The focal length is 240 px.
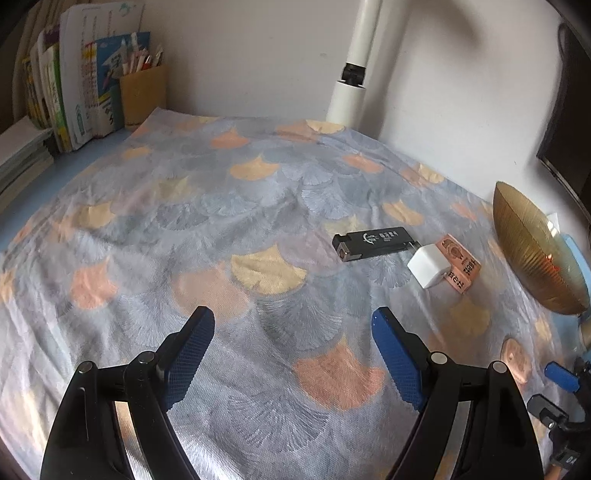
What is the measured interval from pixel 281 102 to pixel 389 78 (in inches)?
7.60

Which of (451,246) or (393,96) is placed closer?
(451,246)

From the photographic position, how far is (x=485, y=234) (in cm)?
26.9

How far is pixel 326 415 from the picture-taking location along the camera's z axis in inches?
4.10

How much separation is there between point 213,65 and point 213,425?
500 millimetres

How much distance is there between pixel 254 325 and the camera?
0.14 metres

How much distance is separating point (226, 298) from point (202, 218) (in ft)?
0.27

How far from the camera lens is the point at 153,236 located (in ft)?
0.56

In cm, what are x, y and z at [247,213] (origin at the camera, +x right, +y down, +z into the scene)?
(-4.3, -2.4, 20.8)

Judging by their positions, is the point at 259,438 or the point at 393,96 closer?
the point at 259,438

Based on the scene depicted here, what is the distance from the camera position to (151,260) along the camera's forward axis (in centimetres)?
15.4

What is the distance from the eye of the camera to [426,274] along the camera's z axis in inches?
6.93

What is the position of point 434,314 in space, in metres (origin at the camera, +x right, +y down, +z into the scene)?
(0.115, 0.061, 0.164)

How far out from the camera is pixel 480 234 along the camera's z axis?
0.876 ft

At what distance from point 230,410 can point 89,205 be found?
0.24 metres

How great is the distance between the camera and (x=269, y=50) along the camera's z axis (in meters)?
0.30

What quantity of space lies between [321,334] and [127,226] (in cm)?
18.5

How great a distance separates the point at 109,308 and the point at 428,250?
252 millimetres

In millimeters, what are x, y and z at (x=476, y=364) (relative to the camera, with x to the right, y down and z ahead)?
(151, 101, 131)

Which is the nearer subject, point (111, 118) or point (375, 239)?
point (375, 239)

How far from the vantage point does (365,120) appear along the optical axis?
0.36 meters

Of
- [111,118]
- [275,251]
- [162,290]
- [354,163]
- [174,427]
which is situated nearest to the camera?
[174,427]

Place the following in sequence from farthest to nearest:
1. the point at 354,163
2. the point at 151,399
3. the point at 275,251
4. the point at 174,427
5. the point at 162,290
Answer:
1. the point at 354,163
2. the point at 275,251
3. the point at 162,290
4. the point at 174,427
5. the point at 151,399
